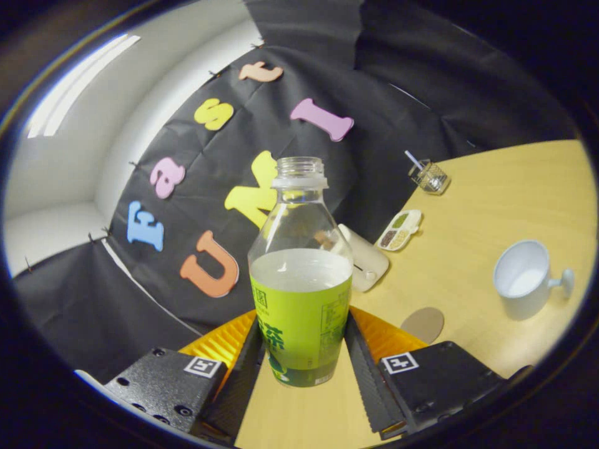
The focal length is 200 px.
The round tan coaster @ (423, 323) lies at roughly 26.2 cm from the camera.
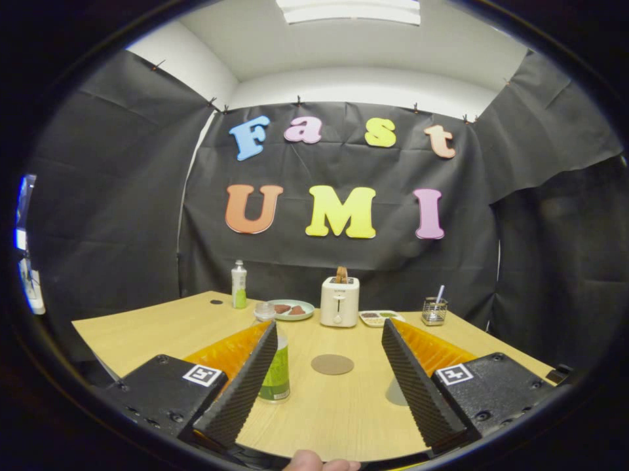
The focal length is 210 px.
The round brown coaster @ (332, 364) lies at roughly 36.9 cm from the camera.
